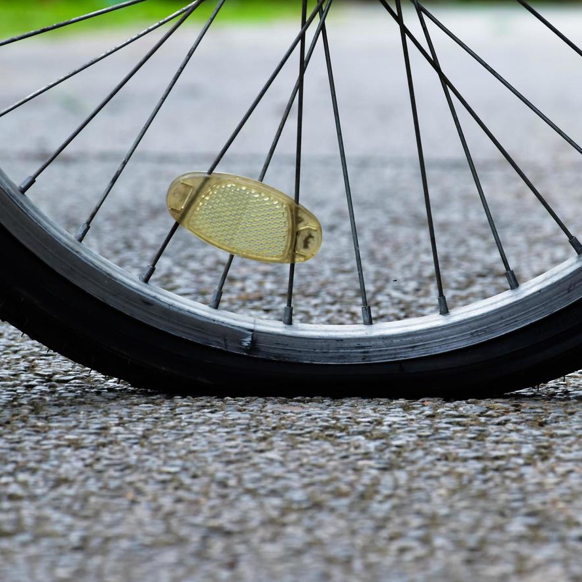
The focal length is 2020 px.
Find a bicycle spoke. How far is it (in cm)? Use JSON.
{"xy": [344, 166], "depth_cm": 117.7}
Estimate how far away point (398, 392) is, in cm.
114.5
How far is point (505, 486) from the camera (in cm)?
101.9
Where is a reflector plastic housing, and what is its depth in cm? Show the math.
Pixel: (243, 217)
Endpoints: (168, 190), (321, 243)
Apparent span = sqrt((321 - 168)**2 + (243 - 190)**2) = 162 px
True span ~ 9.3 cm
Distance from the camera = focal length * true span / apparent span = 2020 * 9.3 / 162 = 116.0 cm
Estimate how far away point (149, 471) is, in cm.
103.6
